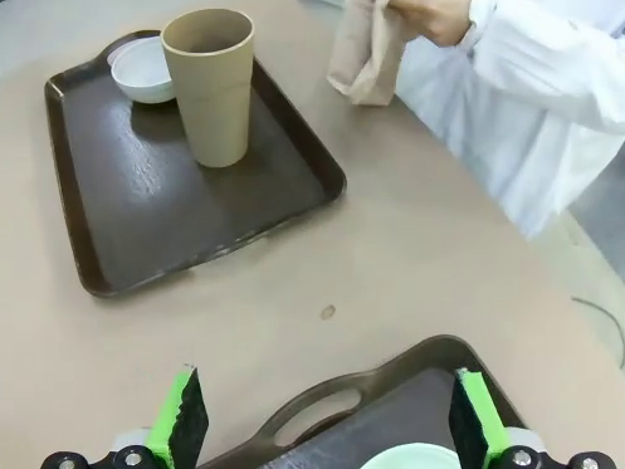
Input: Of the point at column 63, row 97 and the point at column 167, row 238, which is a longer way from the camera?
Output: My answer is the point at column 63, row 97.
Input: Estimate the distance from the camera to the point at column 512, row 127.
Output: Roughly 527 millimeters.
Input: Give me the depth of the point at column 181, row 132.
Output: 527 millimeters.
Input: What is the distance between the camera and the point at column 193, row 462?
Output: About 114 millimeters.
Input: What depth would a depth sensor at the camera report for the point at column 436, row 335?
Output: Roughly 406 millimeters from the viewpoint.
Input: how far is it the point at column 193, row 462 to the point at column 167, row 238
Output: It's about 358 millimeters.
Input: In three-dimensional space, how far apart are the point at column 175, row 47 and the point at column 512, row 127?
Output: About 405 millimeters, straight-line.
